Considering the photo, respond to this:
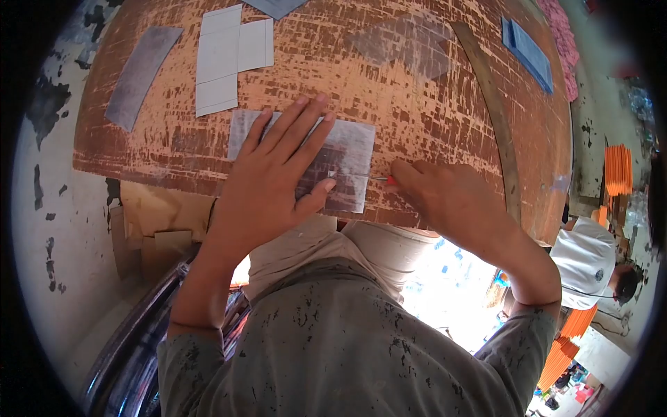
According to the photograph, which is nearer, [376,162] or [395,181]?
[395,181]

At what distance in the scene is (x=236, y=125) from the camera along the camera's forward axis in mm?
216

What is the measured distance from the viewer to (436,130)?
0.825ft

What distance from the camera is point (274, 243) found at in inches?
16.73

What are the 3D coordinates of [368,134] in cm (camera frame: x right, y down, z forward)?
(3.4, -8.4, 24.0)

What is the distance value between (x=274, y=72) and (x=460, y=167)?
0.774ft

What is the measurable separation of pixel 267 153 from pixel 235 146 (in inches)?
2.01

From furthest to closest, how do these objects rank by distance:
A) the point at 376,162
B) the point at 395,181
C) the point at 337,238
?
the point at 337,238
the point at 376,162
the point at 395,181

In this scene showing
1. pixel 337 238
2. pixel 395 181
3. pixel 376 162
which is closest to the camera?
pixel 395 181

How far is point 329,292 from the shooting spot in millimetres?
336

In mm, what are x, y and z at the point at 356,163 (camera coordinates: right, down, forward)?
(20, -51, 248)

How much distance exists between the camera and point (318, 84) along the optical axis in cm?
22.0

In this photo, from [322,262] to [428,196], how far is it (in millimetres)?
282

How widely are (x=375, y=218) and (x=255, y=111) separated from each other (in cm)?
19.7

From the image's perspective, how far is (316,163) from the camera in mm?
242

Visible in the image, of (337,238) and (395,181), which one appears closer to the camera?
(395,181)

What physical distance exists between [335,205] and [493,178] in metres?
0.26

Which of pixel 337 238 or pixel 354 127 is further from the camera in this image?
pixel 337 238

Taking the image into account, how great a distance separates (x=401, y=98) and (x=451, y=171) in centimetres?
11.6

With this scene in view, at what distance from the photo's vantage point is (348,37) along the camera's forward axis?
0.682ft

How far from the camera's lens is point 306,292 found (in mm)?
338

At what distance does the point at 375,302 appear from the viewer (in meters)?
0.34

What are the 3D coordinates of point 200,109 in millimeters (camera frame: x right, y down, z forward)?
(-171, -120, 202)
